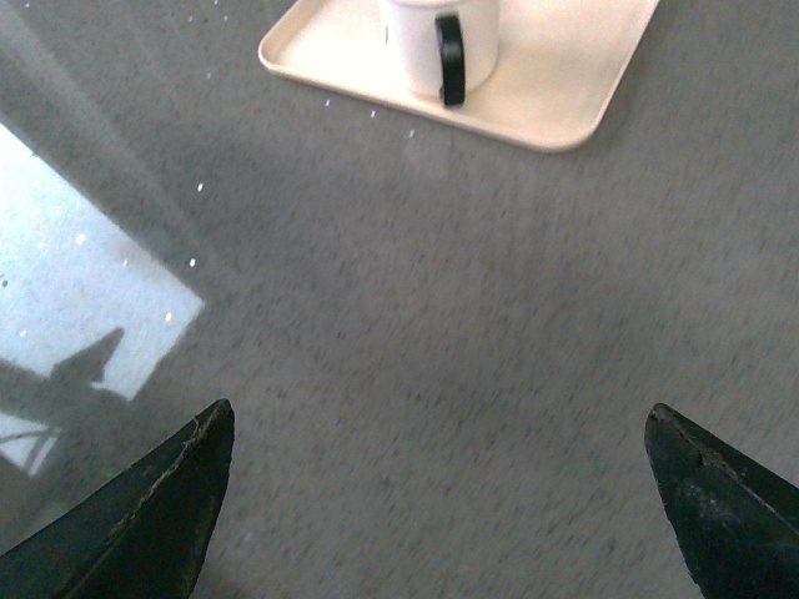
Prompt: Side of the mug with respect to the end effector: left or right?
Response: right

Prompt: how much further does the gripper need to advance to be level with the mug
No need to be exact.
Response: roughly 292 mm

Prompt: Does the robot need to move its hand up or down, as its camera sees things, to point at the mug?
Response: up

